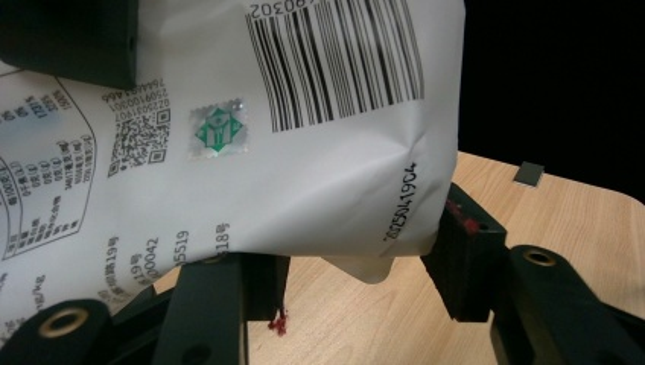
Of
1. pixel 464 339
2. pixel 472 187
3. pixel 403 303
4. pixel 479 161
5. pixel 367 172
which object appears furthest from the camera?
pixel 479 161

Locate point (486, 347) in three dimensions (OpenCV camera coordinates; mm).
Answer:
(92, 93, 185)

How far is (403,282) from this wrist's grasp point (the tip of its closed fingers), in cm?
13.7

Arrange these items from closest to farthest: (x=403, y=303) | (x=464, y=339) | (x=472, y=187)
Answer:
(x=464, y=339) < (x=403, y=303) < (x=472, y=187)

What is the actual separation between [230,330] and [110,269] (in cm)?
3.5

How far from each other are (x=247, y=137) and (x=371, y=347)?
164 millimetres

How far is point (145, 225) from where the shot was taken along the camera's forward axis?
6.7 cm

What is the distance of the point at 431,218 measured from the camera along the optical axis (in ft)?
0.232

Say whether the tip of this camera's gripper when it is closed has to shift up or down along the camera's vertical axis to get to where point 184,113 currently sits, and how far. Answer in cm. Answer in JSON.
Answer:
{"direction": "up", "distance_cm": 2.2}

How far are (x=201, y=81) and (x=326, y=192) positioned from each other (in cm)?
3.5

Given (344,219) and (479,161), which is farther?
(479,161)

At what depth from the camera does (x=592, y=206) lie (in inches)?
11.51

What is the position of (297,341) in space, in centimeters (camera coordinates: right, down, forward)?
(-1.5, 9.3, 19.2)

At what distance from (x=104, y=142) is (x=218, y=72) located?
1.19 inches

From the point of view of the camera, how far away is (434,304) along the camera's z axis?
0.690ft

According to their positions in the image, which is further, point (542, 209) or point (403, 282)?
point (542, 209)

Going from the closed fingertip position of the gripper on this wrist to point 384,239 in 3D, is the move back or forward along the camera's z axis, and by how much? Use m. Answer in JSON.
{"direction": "back", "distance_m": 0.045}

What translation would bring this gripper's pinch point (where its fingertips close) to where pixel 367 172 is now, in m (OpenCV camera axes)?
(-0.001, -0.009, -0.053)

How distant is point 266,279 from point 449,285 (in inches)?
1.65

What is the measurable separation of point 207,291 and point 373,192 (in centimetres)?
3.4

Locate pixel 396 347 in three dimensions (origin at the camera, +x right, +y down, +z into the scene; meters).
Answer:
(0.042, 0.093, 0.187)

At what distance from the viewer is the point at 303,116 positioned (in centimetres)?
6.6

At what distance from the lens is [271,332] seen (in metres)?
0.198

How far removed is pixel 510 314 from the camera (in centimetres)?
6.6

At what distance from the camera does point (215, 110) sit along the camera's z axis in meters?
0.069

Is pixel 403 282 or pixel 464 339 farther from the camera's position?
pixel 403 282

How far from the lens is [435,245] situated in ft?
0.268
